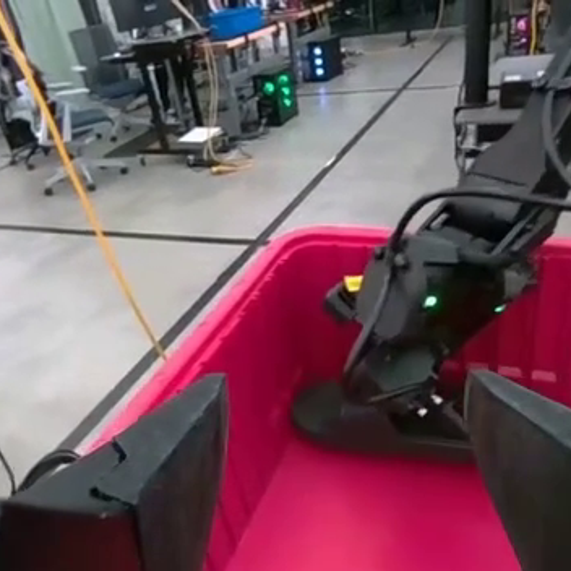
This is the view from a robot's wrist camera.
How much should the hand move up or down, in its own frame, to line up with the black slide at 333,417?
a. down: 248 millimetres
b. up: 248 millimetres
a. down: 248 millimetres
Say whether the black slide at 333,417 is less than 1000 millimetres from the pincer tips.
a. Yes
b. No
a. Yes
